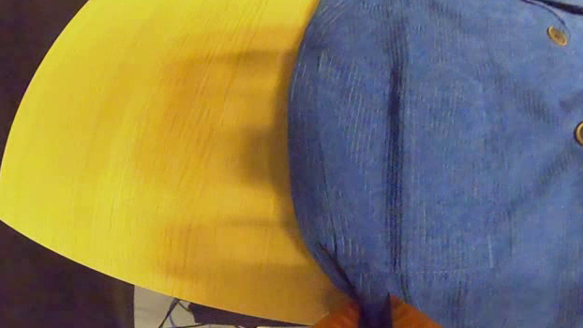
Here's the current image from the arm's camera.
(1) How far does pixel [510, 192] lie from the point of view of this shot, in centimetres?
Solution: Approx. 13.4 cm
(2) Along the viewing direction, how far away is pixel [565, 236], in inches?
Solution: Approx. 4.7 in
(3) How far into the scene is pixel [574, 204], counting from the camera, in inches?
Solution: Approx. 4.8 in
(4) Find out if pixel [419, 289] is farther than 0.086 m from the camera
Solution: Yes
